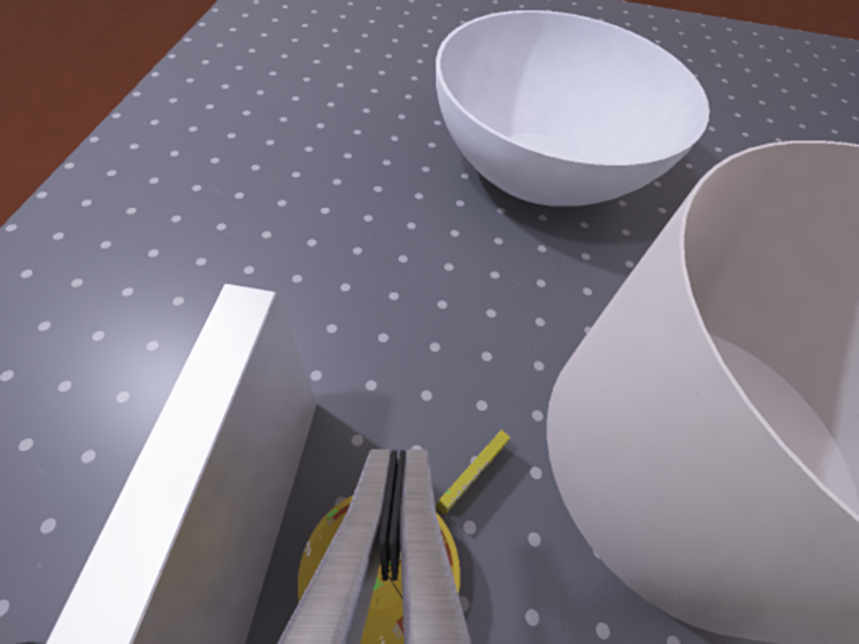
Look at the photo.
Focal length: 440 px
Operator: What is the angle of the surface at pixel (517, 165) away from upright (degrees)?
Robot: 13
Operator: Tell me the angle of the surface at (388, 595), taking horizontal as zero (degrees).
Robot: 0
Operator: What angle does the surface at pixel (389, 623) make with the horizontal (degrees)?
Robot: 37
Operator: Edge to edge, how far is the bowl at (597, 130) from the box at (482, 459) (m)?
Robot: 0.197
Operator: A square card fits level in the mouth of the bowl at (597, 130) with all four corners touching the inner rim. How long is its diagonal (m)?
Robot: 0.235
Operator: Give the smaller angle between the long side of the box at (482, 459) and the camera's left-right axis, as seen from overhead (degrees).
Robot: 47
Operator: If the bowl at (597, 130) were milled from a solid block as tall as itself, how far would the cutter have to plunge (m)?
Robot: 0.096
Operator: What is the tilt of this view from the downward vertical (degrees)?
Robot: 32
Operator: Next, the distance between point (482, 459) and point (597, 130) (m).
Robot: 0.392
